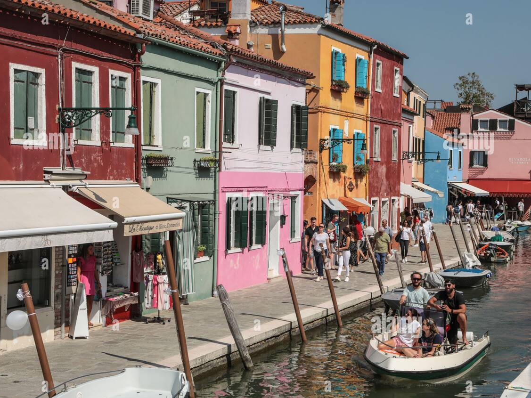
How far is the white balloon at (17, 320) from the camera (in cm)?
1024.2
